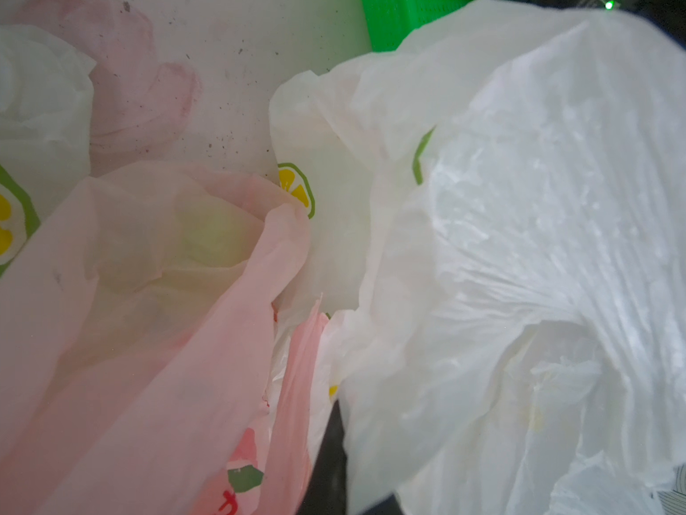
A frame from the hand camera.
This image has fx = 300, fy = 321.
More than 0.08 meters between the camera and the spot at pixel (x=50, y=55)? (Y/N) Y
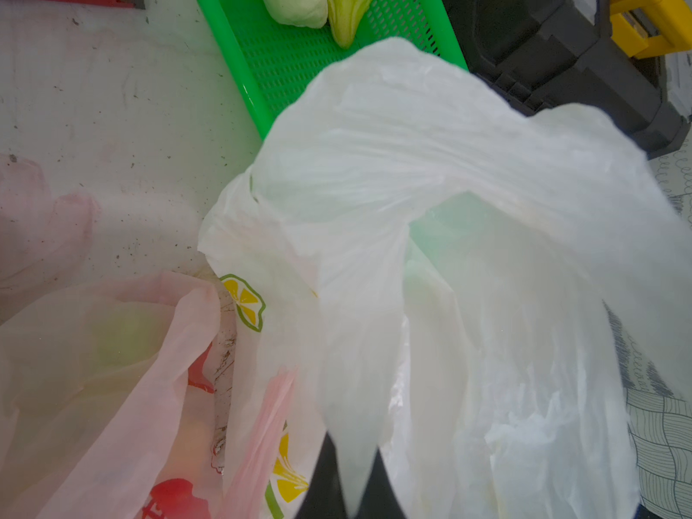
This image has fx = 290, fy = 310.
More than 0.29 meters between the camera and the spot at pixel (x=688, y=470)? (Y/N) Y
